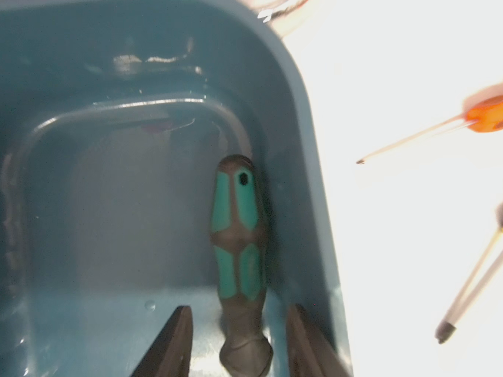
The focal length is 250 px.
Query: How should I move, left or right, to get my gripper in line with the dark teal storage box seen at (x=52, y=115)?
Result: left
Query: How should I move, left or right, to get my gripper in line with the long-shafted orange-handled screwdriver seen at (x=500, y=111)?
Result: right
Query: According to the camera on the gripper, do we move up or down to point at the long-shafted orange-handled screwdriver seen at (x=500, y=111)?
Result: up
Query: to point at the teal-and-grey handled screwdriver seen at (x=239, y=231) how must the gripper move in left right and up down
Measure in meters.
Result: right: 0.007; up: 0.013
Query: How far does the hand need to go straight ahead to be even with the dark teal storage box? Measure in meters.
Result: 0.074
